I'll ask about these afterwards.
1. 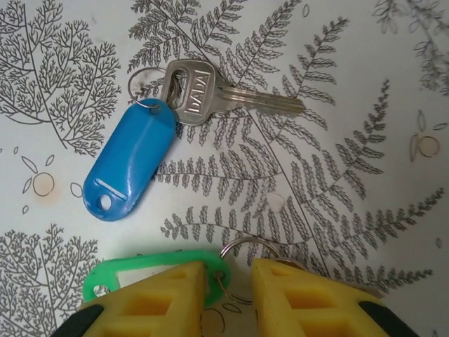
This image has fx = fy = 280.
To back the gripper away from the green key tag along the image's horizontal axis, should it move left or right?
right
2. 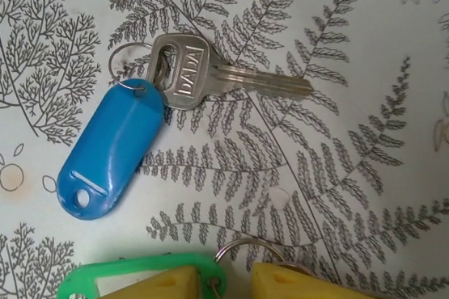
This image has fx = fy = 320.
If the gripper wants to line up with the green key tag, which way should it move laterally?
left
